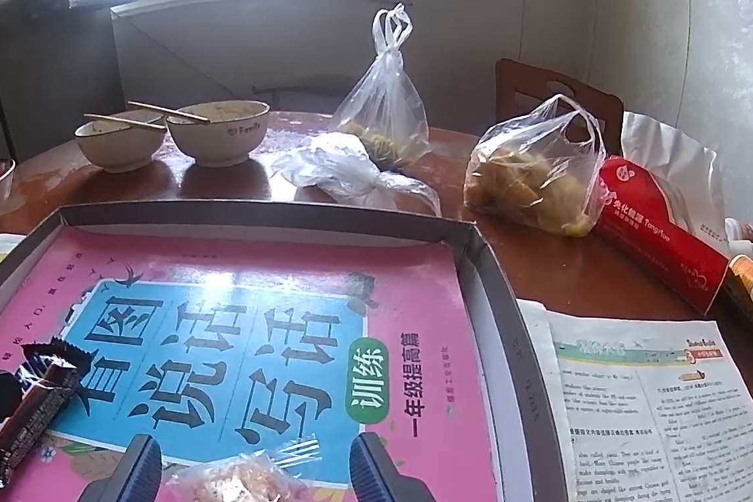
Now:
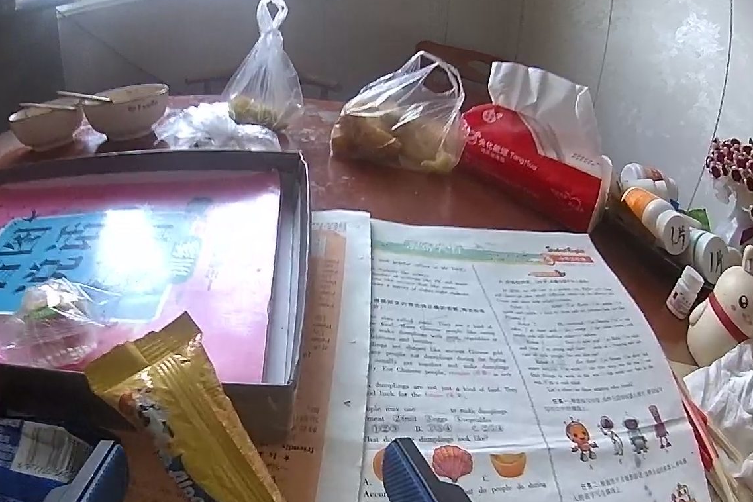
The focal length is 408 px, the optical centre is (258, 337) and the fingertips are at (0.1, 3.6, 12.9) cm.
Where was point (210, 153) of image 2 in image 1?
[364, 212]
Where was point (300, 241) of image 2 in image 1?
[502, 355]
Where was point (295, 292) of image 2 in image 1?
[520, 437]
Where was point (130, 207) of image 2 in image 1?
[269, 282]
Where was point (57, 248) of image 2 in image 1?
[182, 343]
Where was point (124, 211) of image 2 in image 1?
[263, 288]
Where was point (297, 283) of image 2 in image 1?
[521, 423]
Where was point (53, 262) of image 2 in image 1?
[181, 368]
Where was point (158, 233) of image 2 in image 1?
[322, 330]
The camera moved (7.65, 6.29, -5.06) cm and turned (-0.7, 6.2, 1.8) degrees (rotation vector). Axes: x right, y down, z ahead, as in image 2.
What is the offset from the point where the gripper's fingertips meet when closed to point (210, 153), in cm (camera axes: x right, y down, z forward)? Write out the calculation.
Same point in image 1: (364, 212)
Lens distortion: too large to triangulate
Depth ≈ 30.0 cm
Right of the camera ≈ -3.8 cm
Down from the camera ≈ -14.7 cm
Offset = (right, down, depth) - fingertips = (-3.8, -14.7, 30.0) - (0.1, 3.6, 12.9) = (-3.9, -18.3, 17.1) cm
Between the fingers? no
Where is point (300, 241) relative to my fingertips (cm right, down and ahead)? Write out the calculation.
Same point in image 1: (502, 355)
Lens distortion: too large to triangulate
Depth ≈ 22.9 cm
Right of the camera = (x - centre x) * depth / focal length = (300 - 258) * 22.9 / 408 = 2.4 cm
Down from the camera = (y - centre y) * depth / focal length = (241 - 337) * 22.9 / 408 = -5.4 cm
Offset = (right, down, depth) - fingertips = (2.4, -5.4, 22.9) - (0.1, 3.6, 12.9) = (2.3, -9.0, 10.0) cm
Between the fingers? no
